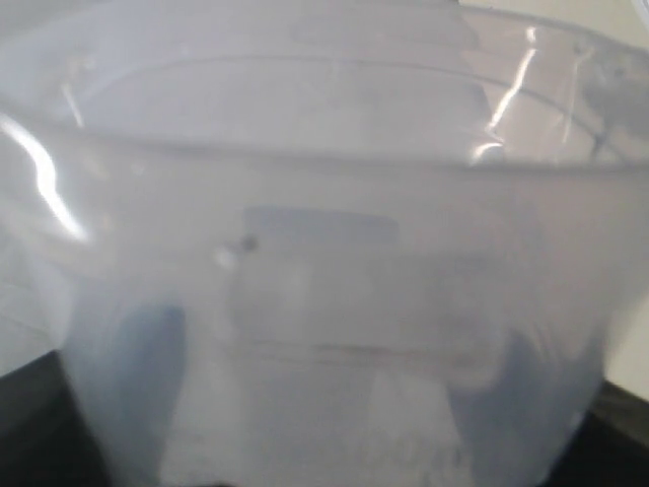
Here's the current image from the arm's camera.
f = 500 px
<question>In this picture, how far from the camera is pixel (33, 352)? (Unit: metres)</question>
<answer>It's roughly 0.418 m from the lens.</answer>
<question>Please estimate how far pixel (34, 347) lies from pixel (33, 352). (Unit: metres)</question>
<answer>0.005 m or so.</answer>
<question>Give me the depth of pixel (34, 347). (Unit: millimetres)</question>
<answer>Somewhere near 421 mm.</answer>
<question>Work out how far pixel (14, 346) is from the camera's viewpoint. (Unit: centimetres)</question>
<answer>Roughly 42.2 cm from the viewpoint.</answer>
